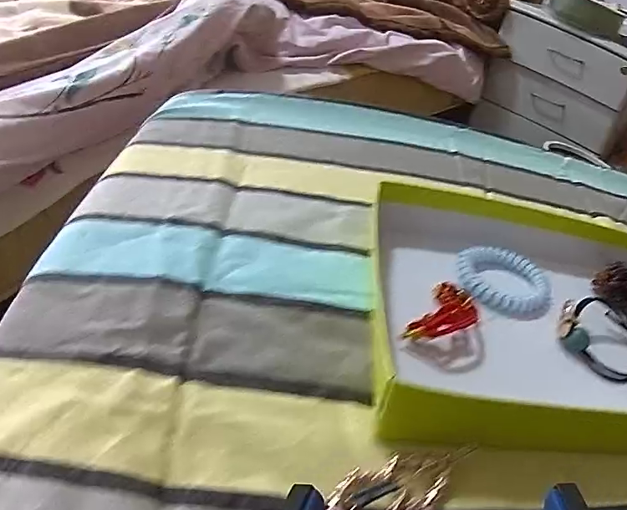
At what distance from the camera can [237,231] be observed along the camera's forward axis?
0.28m

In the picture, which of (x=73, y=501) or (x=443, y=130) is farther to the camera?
(x=443, y=130)

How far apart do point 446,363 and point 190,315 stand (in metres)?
0.12

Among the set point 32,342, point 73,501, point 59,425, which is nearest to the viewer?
point 73,501

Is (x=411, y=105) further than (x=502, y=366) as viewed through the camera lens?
Yes

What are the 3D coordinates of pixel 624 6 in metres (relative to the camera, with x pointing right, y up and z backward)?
(0.943, 0.899, -1.352)

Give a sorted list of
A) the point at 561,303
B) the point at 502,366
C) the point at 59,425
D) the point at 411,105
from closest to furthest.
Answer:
the point at 59,425 < the point at 502,366 < the point at 561,303 < the point at 411,105

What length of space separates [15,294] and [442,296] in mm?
601

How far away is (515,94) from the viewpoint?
129.6cm

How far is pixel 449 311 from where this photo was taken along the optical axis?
0.740ft

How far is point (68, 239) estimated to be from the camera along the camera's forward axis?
0.26 metres

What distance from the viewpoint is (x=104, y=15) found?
83.7 centimetres

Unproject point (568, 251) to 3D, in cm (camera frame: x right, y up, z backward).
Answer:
(16.1, 0.7, -30.0)

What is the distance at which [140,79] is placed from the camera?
2.028ft

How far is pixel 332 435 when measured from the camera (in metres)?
0.19

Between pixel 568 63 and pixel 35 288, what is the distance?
131.3 centimetres

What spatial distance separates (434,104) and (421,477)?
1217 mm

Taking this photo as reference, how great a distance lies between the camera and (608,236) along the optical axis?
0.970 feet

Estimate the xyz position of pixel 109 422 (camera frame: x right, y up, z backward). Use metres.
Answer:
(-0.079, -0.057, -0.176)

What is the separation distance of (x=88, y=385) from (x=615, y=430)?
0.711 ft

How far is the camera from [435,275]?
27.4 centimetres

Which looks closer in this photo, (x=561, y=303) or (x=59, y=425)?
(x=59, y=425)

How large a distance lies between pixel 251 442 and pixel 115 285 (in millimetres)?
106
